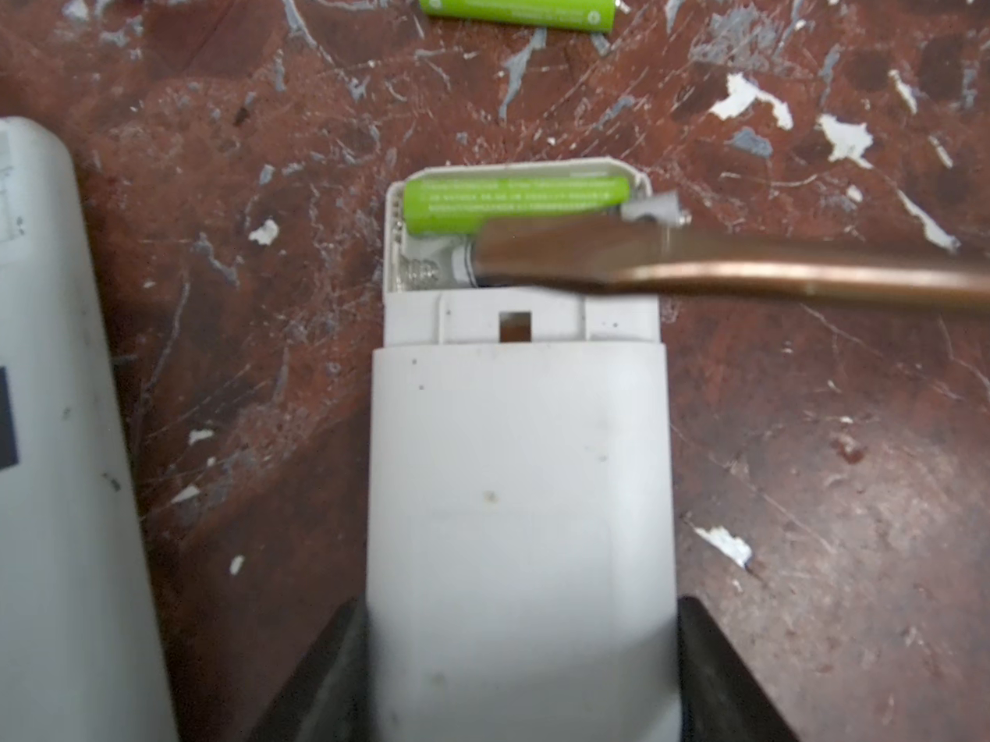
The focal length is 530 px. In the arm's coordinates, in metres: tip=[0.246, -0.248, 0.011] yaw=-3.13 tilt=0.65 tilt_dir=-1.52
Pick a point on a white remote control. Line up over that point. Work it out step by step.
White remote control: at (516, 499)
Spot straight below the gripper: (524, 636)
Gap right in the image ≈ -0.001 m
Gap up in the image ≈ 0.023 m
Image right, in the arm's axes = (cos(yaw), sin(yaw)) = (cos(-3.13), sin(-3.13)) = (-1.000, -0.012)
Image up, in the arm's axes = (-sin(yaw), cos(yaw)) = (0.012, -1.000)
Move = gap right × image right + gap up × image up = -0.001 × (-1.000, -0.012) + 0.023 × (0.012, -1.000) = (0.001, -0.023) m
New position = tip + move = (0.246, -0.248) + (0.001, -0.023) = (0.247, -0.271) m
Distance to move = √(0.001² + (-0.023)²) = 0.023 m
Lined up before moving (within 0.02 m)? 0.023 ≥ 0.02, so no
